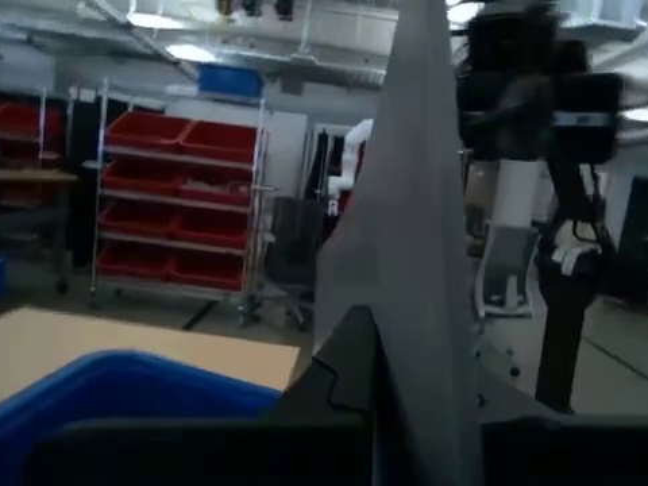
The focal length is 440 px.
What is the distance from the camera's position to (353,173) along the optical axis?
2582mm

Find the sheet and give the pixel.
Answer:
[415,203]

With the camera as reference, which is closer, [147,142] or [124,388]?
[124,388]

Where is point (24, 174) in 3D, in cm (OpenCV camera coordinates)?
(-201.6, -45.9, 298.0)

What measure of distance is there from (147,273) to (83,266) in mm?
672

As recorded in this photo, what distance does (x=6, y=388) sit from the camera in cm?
74.6

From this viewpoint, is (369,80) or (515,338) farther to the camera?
(369,80)

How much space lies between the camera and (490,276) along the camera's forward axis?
313.1 centimetres

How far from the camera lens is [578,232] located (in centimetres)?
55.9

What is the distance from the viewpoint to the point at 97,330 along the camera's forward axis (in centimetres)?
104.0

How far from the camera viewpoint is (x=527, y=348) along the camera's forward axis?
355.4cm

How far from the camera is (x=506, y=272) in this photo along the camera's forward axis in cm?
312.0

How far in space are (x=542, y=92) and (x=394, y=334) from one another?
0.980ft

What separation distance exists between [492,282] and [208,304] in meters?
2.255

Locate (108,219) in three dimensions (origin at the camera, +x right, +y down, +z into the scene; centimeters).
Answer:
(-162.4, -17.7, 333.0)

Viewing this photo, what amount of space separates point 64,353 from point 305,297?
8.896 ft

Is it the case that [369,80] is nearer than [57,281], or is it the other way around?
[57,281]

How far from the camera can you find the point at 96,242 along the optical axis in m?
3.344
